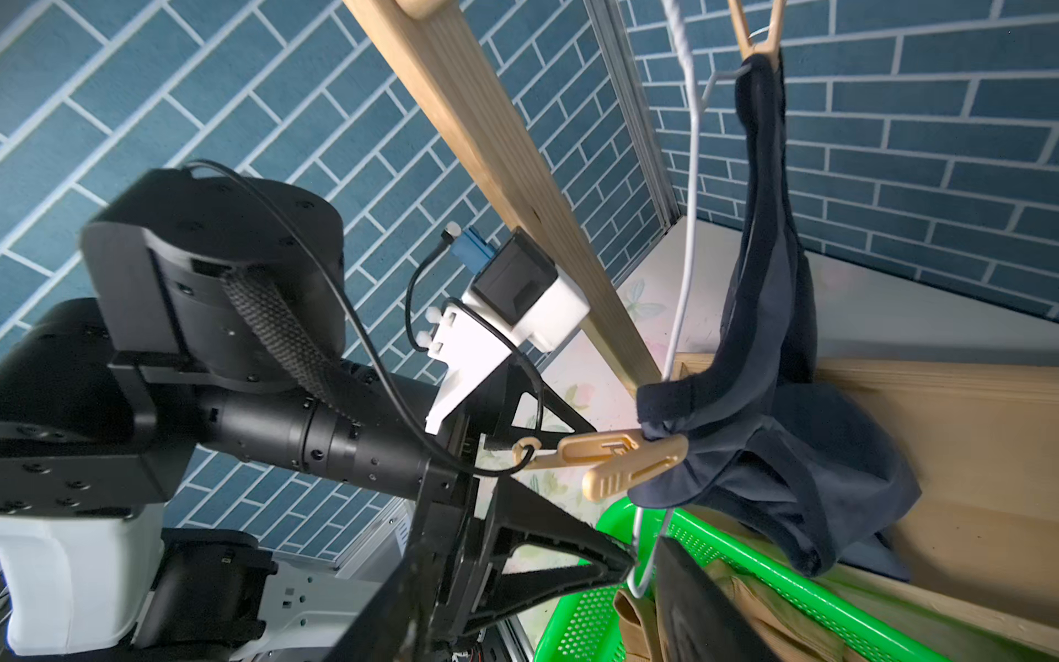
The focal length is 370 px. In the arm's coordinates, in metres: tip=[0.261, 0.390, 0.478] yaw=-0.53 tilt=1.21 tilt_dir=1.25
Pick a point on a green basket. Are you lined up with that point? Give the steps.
Green basket: at (582, 635)
Going straight down, the gripper lands at: (735, 650)
Offset right in the picture ≈ -0.153 m
Offset up in the picture ≈ 0.012 m
Picture right, in the arm's axes = (cos(yaw), sin(yaw)) = (cos(-0.53), sin(-0.53)) = (0.863, -0.506)
Picture up, in the arm's axes = (-sin(yaw), cos(yaw)) = (0.506, 0.863)
Move = offset right × picture right + offset up × picture up = -0.153 × (0.863, -0.506) + 0.012 × (0.506, 0.863) = (-0.126, 0.088) m
Goal = tip + move = (0.261, 0.390) + (-0.126, 0.088) = (0.135, 0.478) m
Length of the move = √((-0.126)² + 0.088²) = 0.154 m
Lined up (within 0.02 m)? 0.154 ≥ 0.02, so no
